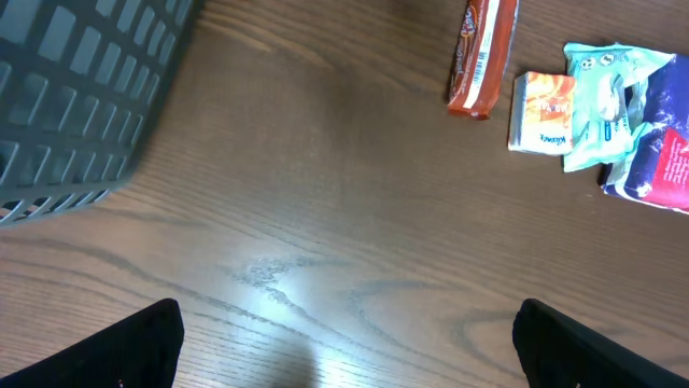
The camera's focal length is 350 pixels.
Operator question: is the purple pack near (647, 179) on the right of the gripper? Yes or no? Yes
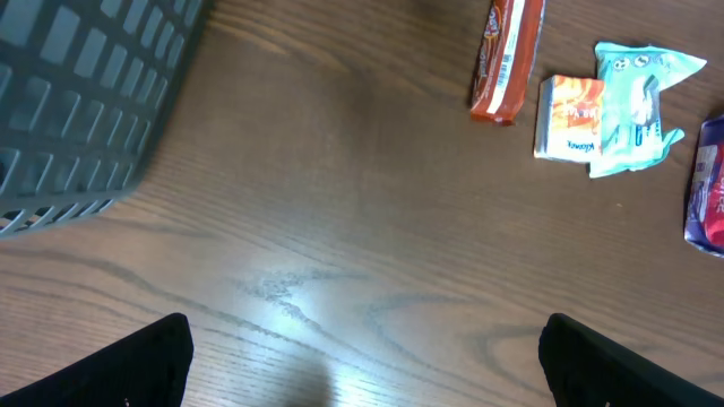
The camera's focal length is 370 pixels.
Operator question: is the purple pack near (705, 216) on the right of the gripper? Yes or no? Yes
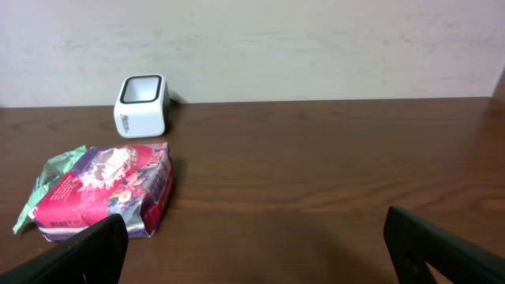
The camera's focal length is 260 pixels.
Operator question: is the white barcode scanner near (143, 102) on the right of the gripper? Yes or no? No
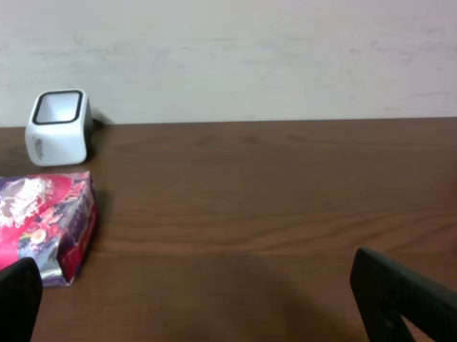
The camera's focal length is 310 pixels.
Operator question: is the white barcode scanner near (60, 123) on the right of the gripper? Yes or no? No
